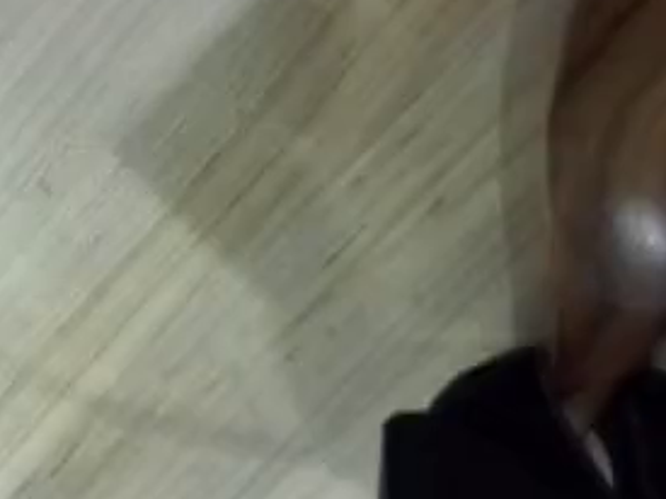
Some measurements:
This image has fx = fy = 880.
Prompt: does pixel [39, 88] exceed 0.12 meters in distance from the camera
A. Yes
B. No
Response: A

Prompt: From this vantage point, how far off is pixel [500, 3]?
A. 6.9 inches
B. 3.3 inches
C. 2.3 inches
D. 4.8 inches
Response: A

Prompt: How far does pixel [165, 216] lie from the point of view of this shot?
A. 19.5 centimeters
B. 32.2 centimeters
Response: A

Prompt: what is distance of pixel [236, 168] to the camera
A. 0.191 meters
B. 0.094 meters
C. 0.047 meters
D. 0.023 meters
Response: A

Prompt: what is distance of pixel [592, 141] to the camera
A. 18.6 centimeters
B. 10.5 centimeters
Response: A

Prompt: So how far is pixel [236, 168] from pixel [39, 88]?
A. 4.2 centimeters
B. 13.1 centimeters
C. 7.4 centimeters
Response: A

